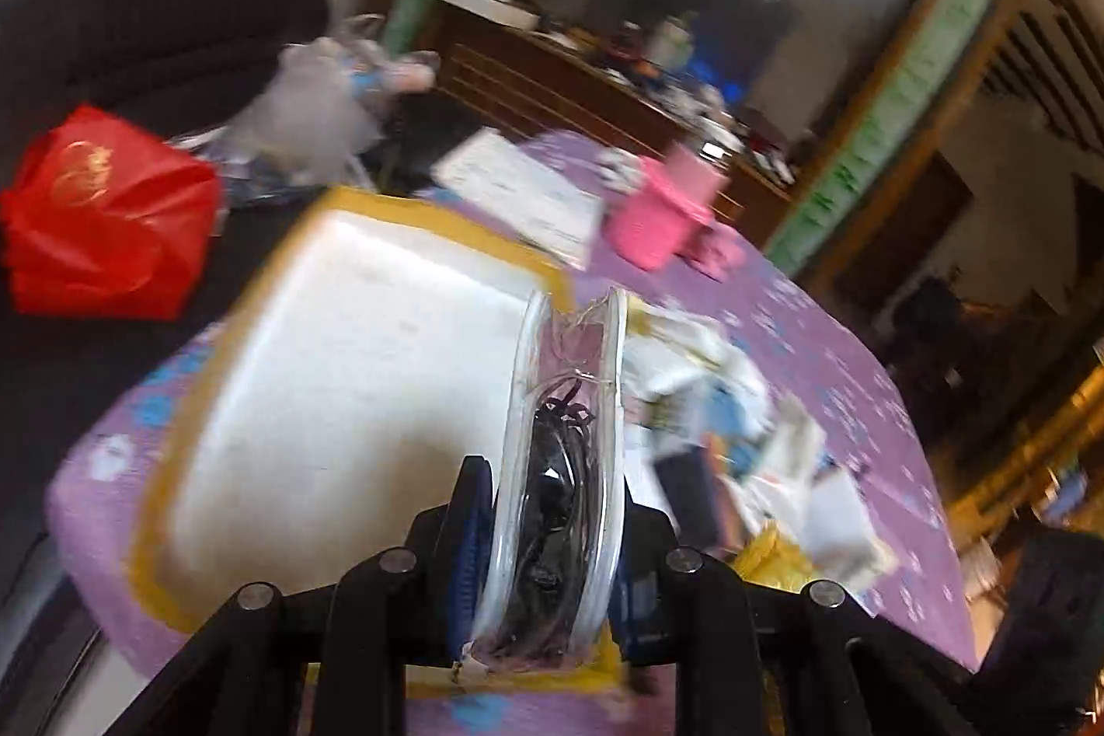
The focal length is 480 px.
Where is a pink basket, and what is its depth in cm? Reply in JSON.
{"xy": [664, 209], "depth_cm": 47.8}
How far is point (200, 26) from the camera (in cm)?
63.6
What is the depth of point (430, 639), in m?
0.065
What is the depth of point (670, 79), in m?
1.156
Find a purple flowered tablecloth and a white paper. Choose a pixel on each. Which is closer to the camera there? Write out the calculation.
Purple flowered tablecloth: at (836, 333), depth ≈ 78.3 cm
White paper: at (517, 194), depth ≈ 48.1 cm
Compare the depths: 48.1 < 78.3
Closer to the camera: white paper
